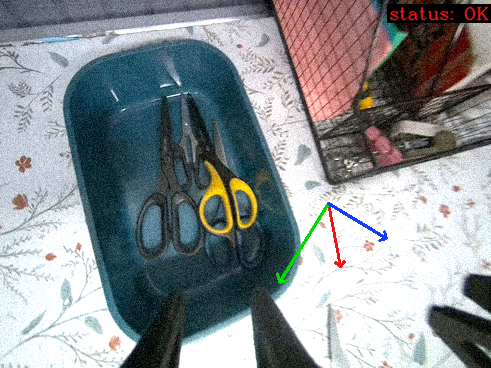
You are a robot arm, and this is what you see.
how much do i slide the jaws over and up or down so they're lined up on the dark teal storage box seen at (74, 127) 4.7 inches left, 1.9 inches up.
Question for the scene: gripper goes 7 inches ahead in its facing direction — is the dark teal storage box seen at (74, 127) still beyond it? No.
